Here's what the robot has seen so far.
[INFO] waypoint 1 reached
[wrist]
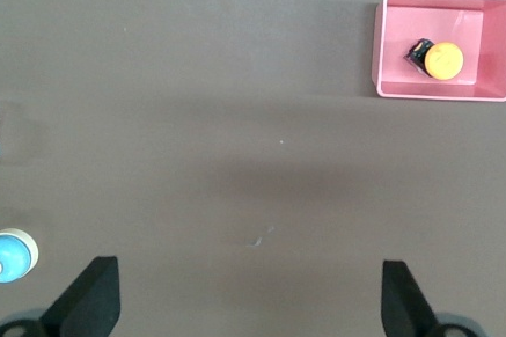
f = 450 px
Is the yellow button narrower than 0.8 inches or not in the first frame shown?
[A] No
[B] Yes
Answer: A
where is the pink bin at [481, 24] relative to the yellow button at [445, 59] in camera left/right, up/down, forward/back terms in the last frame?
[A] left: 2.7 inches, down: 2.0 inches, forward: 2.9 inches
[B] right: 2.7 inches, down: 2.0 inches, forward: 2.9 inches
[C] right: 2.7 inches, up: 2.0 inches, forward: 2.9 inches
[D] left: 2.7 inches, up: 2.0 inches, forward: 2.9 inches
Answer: C
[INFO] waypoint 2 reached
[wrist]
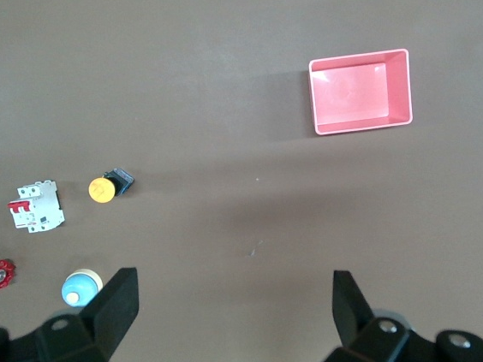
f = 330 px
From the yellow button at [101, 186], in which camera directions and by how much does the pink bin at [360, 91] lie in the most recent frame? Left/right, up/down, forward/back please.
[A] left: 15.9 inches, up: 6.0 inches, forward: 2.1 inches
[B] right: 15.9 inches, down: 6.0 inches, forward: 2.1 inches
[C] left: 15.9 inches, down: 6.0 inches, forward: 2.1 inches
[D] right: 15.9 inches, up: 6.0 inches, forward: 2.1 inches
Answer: D
